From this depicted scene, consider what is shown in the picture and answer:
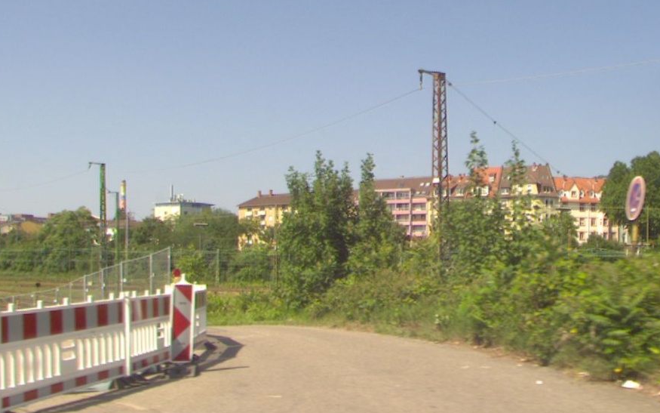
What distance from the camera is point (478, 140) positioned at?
17.3 m

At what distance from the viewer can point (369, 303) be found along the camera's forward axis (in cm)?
1698

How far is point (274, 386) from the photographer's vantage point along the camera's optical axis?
8.86 m

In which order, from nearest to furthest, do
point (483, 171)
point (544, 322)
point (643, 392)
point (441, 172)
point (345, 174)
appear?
point (643, 392) → point (544, 322) → point (483, 171) → point (345, 174) → point (441, 172)

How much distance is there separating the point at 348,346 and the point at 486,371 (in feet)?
12.7

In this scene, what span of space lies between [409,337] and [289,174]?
1177cm

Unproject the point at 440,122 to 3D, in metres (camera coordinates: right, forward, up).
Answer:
(5.26, 34.75, 3.77)

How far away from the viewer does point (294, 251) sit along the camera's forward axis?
25.3 metres

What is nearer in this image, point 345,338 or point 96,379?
point 96,379

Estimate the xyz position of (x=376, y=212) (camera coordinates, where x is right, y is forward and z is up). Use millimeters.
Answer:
(1583, 24670, -201)

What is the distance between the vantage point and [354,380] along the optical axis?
918 cm

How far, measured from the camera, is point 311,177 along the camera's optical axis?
2438 centimetres

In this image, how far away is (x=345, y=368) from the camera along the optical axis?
1026 cm

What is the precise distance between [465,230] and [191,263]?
864 inches

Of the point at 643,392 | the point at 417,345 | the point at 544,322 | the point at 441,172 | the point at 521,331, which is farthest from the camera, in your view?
the point at 441,172

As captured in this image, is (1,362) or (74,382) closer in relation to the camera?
(74,382)

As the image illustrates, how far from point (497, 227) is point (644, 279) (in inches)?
321

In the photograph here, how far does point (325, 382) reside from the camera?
8987 mm

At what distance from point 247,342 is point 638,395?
8.58m

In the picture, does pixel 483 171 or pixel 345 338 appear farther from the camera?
pixel 483 171

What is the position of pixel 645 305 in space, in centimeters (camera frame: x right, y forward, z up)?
(382, 859, -114)

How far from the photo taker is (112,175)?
74.1 m

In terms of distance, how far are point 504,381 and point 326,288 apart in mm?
15420
